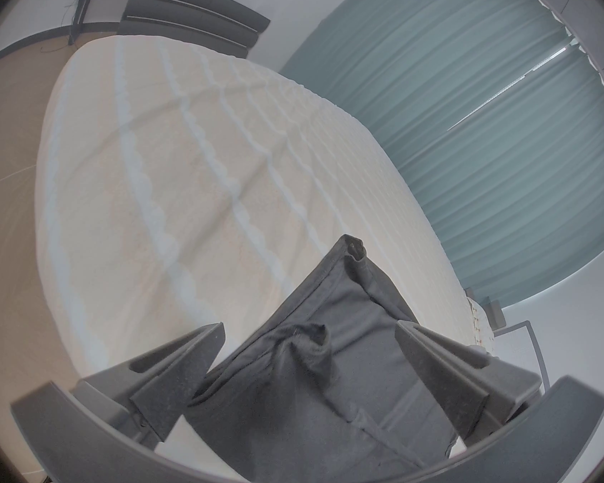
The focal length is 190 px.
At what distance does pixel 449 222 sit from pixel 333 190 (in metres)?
1.490

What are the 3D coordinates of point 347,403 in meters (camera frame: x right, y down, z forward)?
(0.043, 0.160, 0.145)

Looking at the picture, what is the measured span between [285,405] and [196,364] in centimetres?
9.1

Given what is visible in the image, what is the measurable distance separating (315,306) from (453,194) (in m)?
1.597

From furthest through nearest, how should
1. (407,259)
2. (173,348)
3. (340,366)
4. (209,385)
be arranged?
1. (407,259)
2. (340,366)
3. (209,385)
4. (173,348)

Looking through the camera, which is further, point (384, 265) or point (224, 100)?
point (384, 265)

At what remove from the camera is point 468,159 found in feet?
3.332

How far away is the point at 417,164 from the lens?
4.124 ft

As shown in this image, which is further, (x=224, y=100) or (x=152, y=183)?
(x=224, y=100)

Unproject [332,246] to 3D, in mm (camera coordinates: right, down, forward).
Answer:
(40, 6, 246)

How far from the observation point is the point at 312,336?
0.158 meters

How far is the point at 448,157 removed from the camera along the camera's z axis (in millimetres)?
1100

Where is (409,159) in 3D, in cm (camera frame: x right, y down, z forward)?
(85.9, -65.2, 128.0)

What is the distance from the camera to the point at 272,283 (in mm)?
164

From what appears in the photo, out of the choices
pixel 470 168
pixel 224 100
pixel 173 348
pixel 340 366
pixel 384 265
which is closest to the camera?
pixel 173 348

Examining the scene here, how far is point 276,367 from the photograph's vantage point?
0.127 metres

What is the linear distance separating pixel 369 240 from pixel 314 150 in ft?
0.676

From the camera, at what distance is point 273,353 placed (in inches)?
5.19

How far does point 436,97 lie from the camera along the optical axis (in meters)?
0.970

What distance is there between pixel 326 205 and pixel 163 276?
230 mm

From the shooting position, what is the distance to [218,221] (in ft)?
0.501

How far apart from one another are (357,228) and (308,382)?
0.813 feet
